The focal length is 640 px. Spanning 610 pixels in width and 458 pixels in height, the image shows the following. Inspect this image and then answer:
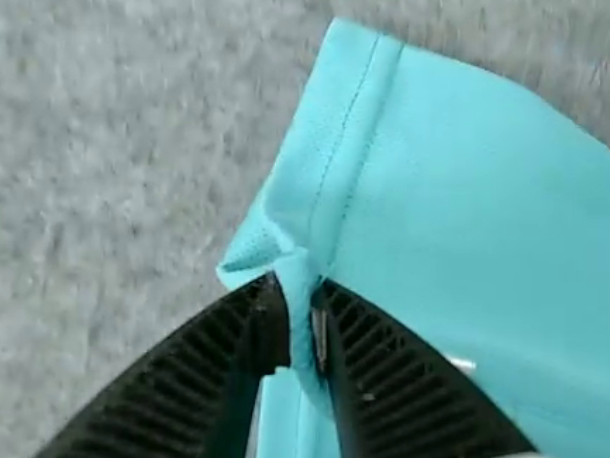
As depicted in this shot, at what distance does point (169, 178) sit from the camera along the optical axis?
19.3cm

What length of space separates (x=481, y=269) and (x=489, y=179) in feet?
0.084

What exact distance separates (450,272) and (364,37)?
0.073 metres

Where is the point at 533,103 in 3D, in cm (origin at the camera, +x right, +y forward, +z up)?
(6.6, 18.2, 3.6)

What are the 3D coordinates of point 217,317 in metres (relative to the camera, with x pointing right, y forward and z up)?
(-0.015, 0.113, -0.015)

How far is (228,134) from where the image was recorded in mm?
193

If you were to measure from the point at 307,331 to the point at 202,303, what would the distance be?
0.076 meters

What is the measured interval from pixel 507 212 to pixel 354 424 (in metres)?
0.107

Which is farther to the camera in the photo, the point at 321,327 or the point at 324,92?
the point at 324,92

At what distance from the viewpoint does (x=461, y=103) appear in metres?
0.182

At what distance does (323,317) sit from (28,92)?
0.416 ft

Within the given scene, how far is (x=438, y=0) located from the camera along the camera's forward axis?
19.3 cm

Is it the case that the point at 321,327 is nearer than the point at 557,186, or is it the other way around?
the point at 321,327

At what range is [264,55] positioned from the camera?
0.193 metres

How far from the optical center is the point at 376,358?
0.103 meters

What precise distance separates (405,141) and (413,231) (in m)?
0.026

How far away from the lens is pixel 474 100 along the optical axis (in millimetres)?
182

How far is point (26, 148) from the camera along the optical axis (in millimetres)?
192

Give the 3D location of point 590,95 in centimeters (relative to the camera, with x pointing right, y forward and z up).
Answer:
(8.7, 19.2, 4.1)

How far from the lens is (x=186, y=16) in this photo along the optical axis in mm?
193

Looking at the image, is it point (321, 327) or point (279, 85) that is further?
point (279, 85)
